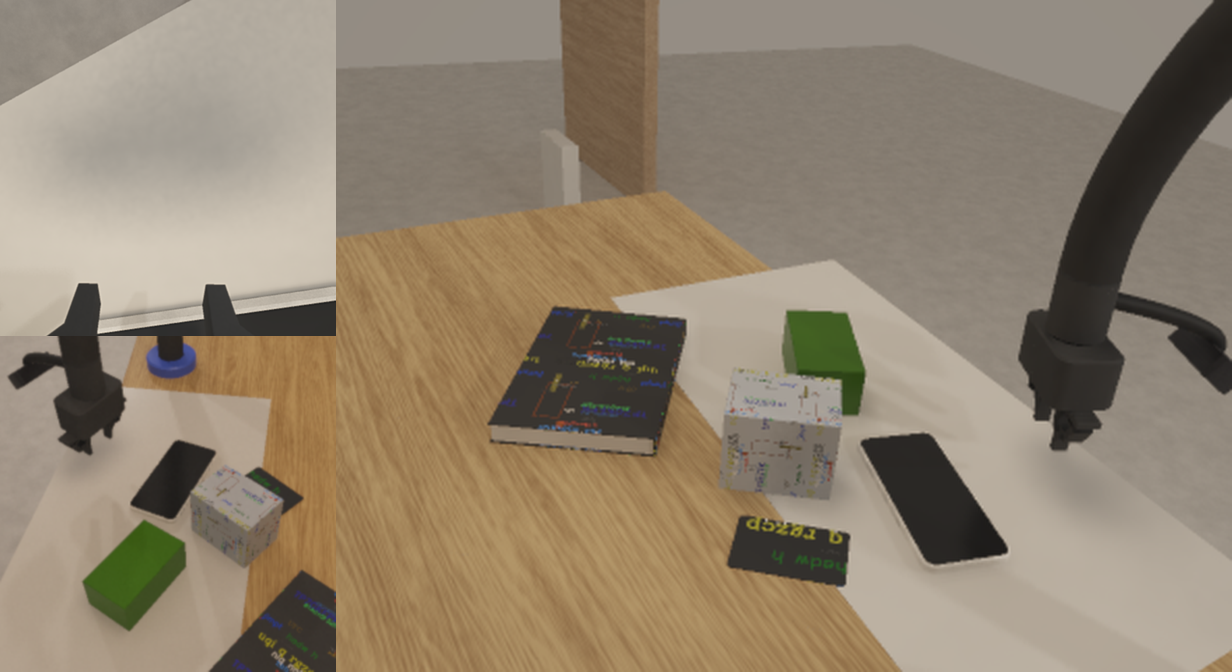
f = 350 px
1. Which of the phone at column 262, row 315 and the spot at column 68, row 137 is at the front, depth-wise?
spot at column 68, row 137
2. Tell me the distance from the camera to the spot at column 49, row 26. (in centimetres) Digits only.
79.9
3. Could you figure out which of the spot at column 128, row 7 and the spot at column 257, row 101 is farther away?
spot at column 128, row 7
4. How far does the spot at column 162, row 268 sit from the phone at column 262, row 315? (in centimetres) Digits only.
6.2
